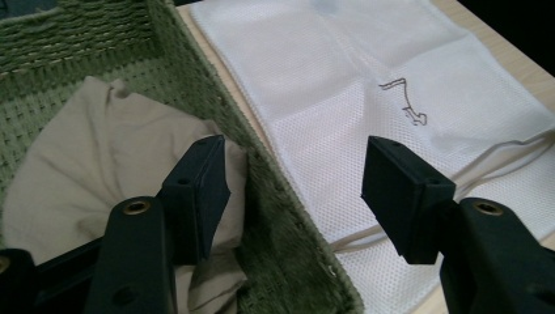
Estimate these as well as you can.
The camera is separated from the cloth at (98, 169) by 23cm.
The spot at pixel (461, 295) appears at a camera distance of 7cm.
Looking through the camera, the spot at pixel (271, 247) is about 25cm away.
